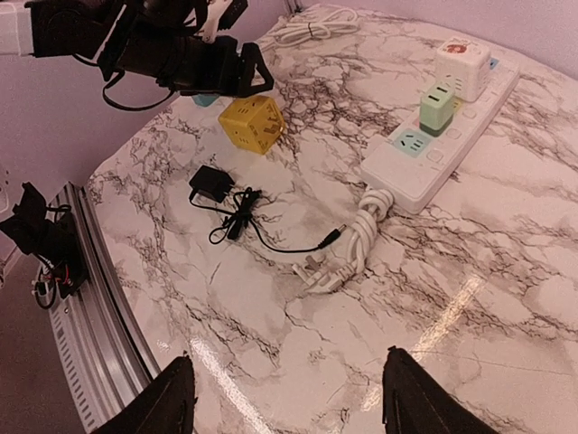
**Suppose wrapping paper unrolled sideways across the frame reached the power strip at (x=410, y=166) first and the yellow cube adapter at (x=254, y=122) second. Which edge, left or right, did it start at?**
right

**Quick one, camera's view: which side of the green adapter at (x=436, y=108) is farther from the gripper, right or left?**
right

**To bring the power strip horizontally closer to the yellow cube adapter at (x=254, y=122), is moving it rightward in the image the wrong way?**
yes

